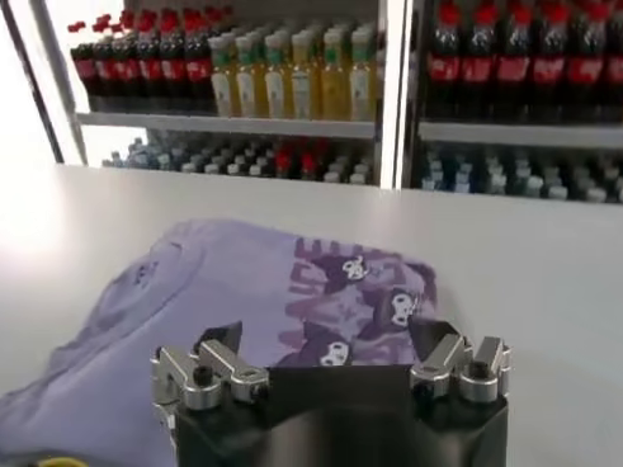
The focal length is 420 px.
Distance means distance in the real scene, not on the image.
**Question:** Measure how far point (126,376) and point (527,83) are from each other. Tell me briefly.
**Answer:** Somewhere around 96.2 cm.

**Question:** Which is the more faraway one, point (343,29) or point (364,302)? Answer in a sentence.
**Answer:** Point (343,29) is farther.

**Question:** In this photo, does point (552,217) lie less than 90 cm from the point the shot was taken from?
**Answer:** yes

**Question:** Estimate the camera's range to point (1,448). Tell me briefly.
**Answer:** 24.0 cm.

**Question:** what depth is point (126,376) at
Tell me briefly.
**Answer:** Maybe 28.5 cm.

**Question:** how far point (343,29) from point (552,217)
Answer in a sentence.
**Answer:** They're about 76.5 cm apart.

